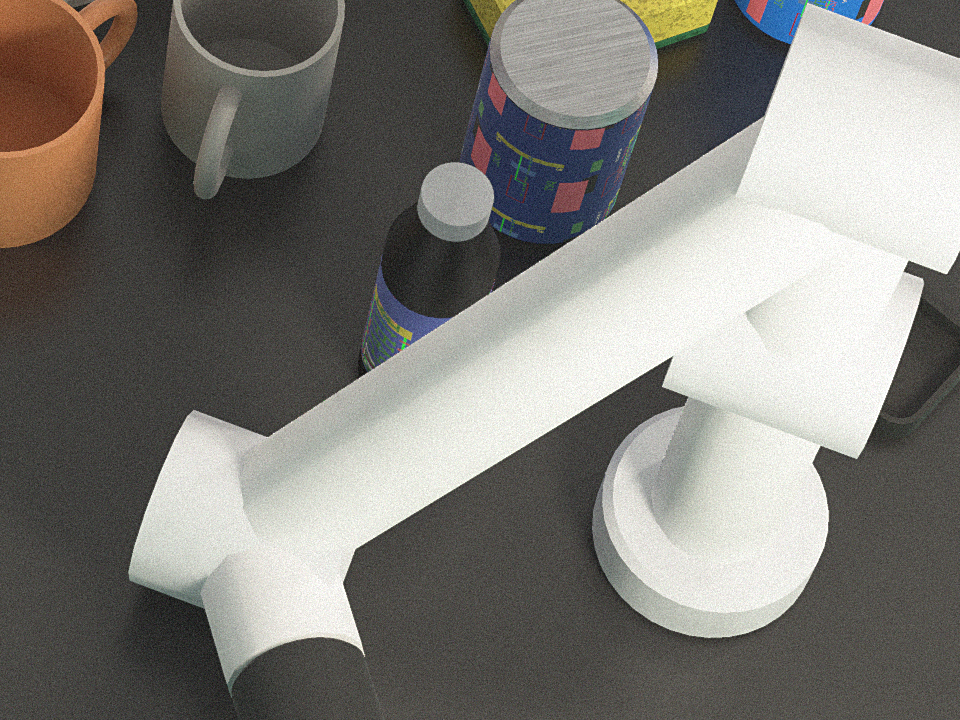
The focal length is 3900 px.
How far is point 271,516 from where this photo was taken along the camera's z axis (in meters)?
1.583

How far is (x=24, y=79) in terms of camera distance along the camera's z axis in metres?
1.764

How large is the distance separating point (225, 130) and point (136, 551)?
0.201 meters

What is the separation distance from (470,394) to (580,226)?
25.7 cm

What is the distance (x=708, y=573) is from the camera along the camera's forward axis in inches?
65.49

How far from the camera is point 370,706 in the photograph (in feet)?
5.126

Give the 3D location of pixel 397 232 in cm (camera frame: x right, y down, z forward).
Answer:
(-3.4, -5.3, 162.4)

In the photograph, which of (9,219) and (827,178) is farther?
(9,219)

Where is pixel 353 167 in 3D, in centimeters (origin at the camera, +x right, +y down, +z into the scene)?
(-5.8, -8.8, 177.3)

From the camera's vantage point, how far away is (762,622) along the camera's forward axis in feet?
5.526

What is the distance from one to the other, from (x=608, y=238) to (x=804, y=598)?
0.954 ft

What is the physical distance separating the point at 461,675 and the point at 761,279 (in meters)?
0.296

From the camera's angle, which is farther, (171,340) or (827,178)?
(171,340)

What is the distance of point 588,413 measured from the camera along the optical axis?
1.731 metres

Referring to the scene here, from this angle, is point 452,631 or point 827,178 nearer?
point 827,178

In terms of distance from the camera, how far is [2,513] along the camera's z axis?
5.479 ft

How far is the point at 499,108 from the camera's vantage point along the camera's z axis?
5.545ft
